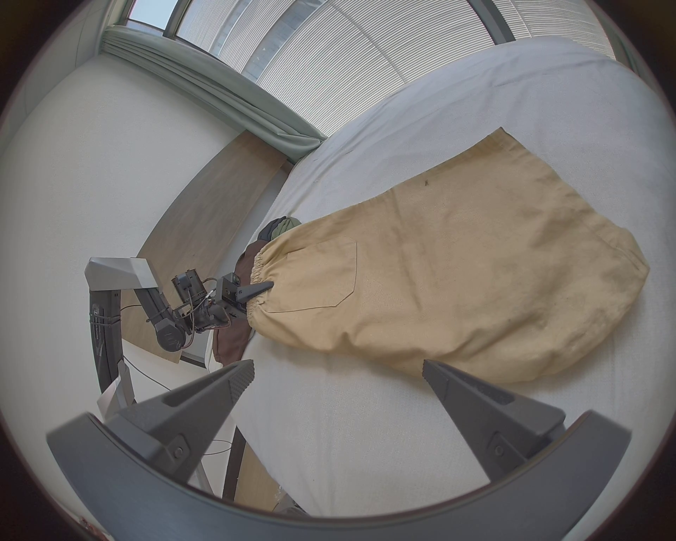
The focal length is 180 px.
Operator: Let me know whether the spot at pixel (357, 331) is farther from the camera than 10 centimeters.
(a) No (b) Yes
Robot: b
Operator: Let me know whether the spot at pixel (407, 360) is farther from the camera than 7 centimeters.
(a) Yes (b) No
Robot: a
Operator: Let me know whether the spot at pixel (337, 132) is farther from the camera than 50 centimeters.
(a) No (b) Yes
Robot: b
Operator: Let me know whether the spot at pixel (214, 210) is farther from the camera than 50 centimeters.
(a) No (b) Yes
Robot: b
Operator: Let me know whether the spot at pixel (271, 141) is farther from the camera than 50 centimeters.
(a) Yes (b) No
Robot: a
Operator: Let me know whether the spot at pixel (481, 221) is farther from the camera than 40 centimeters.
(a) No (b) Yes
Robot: a
